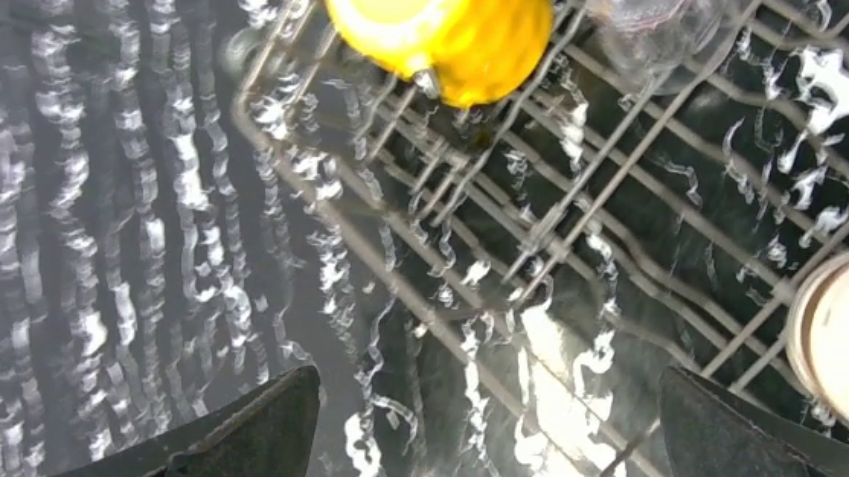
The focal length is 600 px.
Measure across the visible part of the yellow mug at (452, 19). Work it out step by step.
Physical size ≈ 11.3 cm
Endpoints: (333, 19), (551, 19)
Size in the image = 551 - 333 = 218 px
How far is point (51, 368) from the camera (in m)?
0.587
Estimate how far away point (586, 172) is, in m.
0.324
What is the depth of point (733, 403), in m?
0.117
